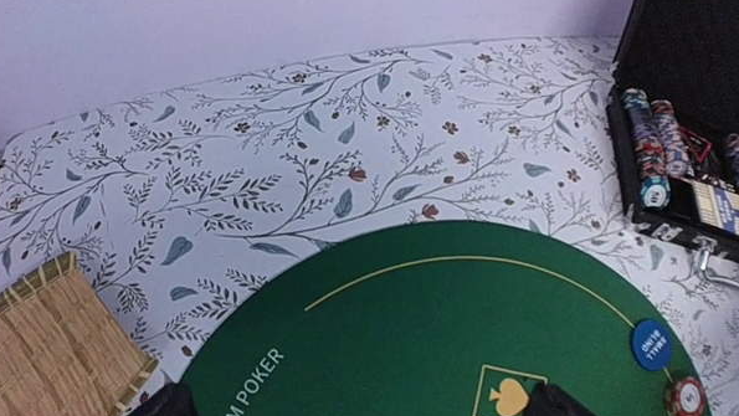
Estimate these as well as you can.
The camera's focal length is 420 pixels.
In this picture, the white floral cloth at x=186, y=193 is positioned, with respect to the blue button, to the left.
Toward the white floral cloth at x=186, y=193, the blue button must move in the image in this vertical direction: up.
